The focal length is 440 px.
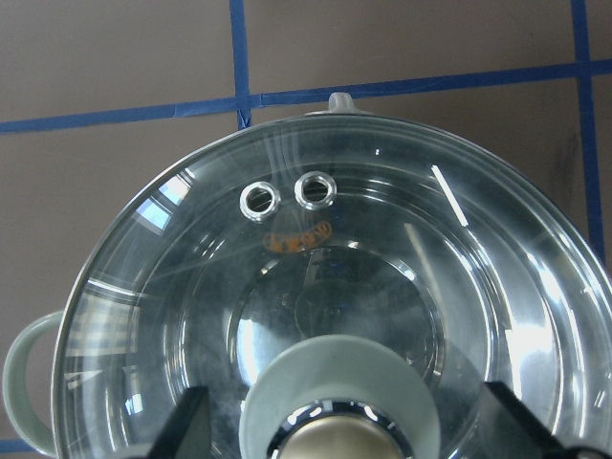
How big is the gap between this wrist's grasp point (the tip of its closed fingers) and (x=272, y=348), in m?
0.125

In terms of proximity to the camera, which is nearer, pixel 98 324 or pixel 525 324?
pixel 98 324

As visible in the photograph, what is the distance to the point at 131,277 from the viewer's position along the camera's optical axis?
0.641 ft

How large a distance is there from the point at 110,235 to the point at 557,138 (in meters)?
0.291

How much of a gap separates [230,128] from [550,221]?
22.0 cm

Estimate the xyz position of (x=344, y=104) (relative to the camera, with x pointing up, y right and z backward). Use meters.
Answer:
(0.058, 0.016, -0.212)

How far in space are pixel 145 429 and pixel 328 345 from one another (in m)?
0.127

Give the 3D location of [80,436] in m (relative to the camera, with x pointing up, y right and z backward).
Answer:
(-0.090, -0.099, -0.188)

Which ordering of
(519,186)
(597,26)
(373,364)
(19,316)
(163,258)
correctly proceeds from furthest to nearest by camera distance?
(19,316)
(597,26)
(163,258)
(519,186)
(373,364)

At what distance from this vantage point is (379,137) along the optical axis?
0.605 feet

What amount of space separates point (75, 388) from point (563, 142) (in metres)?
0.328

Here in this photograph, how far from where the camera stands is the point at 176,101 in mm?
321

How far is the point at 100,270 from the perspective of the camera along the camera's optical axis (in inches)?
7.33

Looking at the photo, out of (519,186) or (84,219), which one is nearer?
(519,186)

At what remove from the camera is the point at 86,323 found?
7.40 inches

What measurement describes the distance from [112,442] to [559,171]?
315 mm

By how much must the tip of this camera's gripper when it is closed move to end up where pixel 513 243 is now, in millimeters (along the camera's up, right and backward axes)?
(53, 78, -34)

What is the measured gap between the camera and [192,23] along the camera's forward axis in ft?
1.048

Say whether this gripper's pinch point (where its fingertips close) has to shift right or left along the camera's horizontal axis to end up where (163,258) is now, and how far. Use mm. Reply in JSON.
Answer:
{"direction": "left", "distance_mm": 79}

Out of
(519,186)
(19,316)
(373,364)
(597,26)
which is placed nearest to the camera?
(373,364)

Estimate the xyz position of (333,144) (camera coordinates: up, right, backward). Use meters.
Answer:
(0.035, 0.009, -0.188)

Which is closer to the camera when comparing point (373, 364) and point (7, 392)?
point (373, 364)

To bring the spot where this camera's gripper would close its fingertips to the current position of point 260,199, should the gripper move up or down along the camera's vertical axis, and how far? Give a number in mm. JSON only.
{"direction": "up", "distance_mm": 73}

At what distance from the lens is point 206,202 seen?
199 mm

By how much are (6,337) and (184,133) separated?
203 millimetres

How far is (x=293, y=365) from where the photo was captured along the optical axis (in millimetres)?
148

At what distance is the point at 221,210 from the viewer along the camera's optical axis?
0.210 meters
